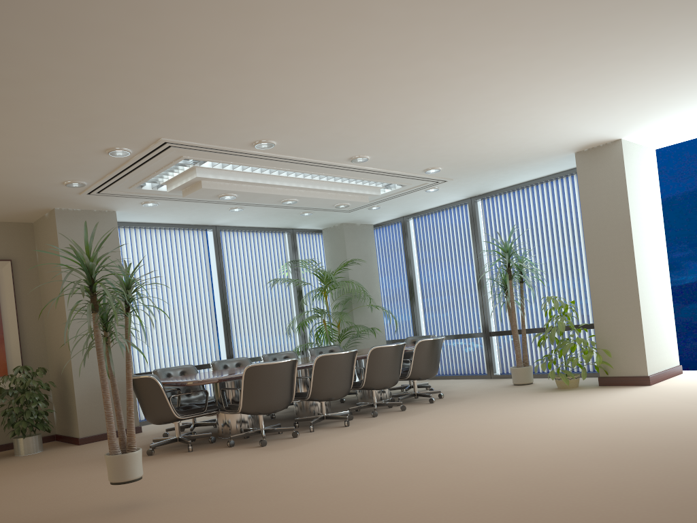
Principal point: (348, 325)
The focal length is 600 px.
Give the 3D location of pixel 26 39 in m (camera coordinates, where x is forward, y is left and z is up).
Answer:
(3.59, 1.93, 1.71)

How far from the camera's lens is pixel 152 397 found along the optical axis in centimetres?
622

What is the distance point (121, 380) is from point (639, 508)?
673cm

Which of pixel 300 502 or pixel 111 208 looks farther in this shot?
pixel 111 208

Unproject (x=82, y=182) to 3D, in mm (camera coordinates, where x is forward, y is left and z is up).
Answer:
(6639, 2940, 1576)

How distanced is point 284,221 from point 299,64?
237 inches

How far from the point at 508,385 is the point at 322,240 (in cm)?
477

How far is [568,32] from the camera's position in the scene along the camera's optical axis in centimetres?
430

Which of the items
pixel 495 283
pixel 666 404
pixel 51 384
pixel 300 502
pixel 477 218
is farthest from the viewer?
pixel 477 218

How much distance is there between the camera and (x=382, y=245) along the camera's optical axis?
11.7 m

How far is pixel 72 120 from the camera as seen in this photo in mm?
4895

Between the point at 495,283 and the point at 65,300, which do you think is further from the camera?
the point at 495,283

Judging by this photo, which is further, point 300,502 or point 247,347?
point 247,347

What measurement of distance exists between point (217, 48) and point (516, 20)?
2010 millimetres

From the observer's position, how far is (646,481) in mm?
3601

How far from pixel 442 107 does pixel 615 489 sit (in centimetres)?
368

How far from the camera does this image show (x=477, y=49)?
4.41 metres

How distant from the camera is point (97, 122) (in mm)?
5011

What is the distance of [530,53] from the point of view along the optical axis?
4.59 metres

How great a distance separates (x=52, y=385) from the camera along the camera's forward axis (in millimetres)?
7647

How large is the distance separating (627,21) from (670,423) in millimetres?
3190

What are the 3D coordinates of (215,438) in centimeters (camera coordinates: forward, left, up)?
(671, 149, -126)

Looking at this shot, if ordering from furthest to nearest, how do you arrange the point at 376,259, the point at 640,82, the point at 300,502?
the point at 376,259, the point at 640,82, the point at 300,502
